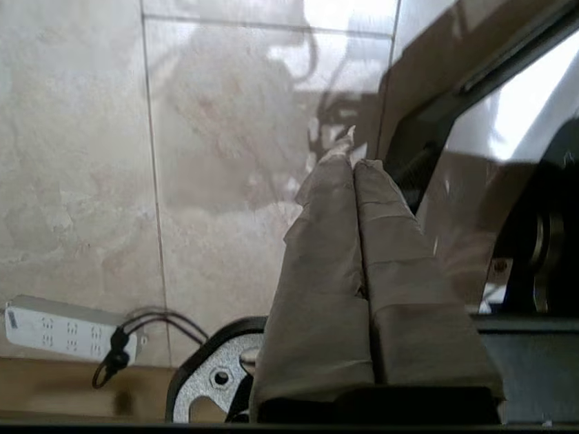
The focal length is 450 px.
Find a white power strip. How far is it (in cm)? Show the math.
Position in the image: (51, 326)
Edges: (5, 316), (109, 338)
Apparent size = √((109 - 5)² + (338 - 316)²) = 106 px
Actual size ≈ 19.1 cm
Distance from the camera = focal length · actual size / apparent size = 450 · 19.1 / 106 = 81.1 cm
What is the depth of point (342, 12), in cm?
58.4
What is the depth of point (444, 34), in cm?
59.4
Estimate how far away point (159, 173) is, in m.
0.69
